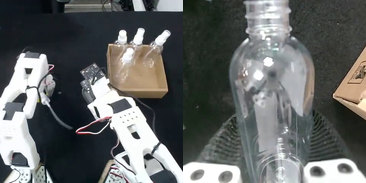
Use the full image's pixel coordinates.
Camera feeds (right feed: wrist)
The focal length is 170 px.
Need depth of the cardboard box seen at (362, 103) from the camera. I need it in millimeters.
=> 108
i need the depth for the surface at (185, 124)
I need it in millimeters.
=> 163
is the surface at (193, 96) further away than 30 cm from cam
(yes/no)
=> No.
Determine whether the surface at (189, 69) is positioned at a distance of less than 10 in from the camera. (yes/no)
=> Yes.
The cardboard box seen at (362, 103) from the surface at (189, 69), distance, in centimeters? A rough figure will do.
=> 14
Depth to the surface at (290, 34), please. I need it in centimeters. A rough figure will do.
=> 15
